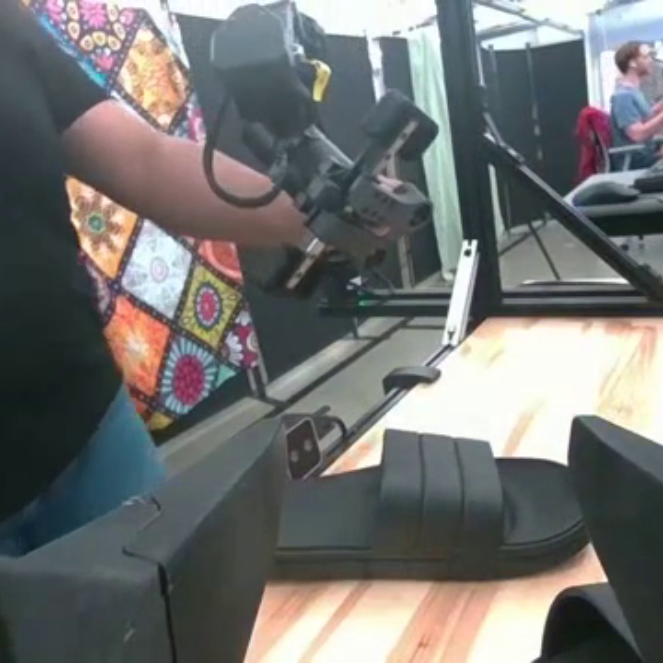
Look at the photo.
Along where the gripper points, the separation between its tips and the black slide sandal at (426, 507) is 20.7 cm.
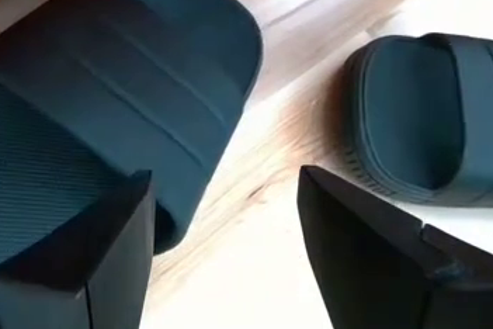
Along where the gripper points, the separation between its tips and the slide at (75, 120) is 4.0 cm.
